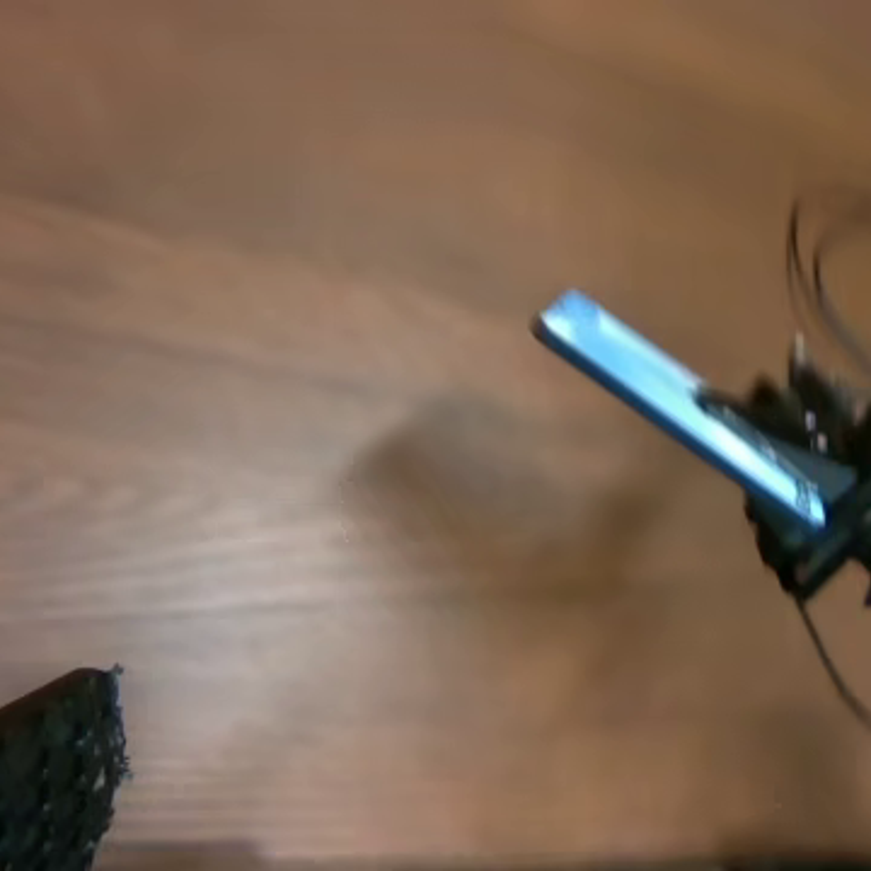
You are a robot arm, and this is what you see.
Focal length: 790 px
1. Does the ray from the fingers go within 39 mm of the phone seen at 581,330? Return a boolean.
False
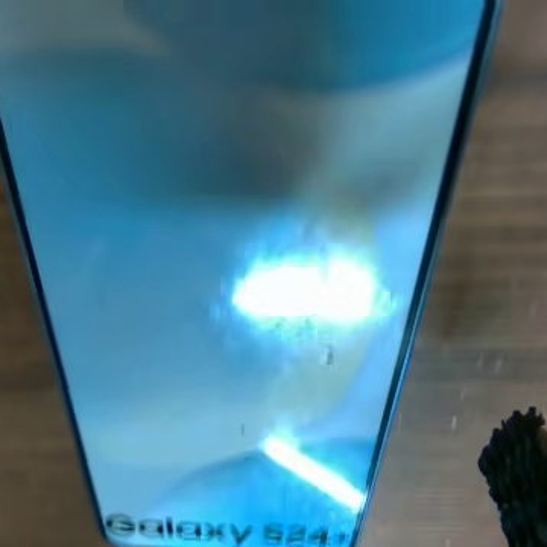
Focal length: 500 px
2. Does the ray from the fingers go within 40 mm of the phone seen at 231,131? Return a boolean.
False
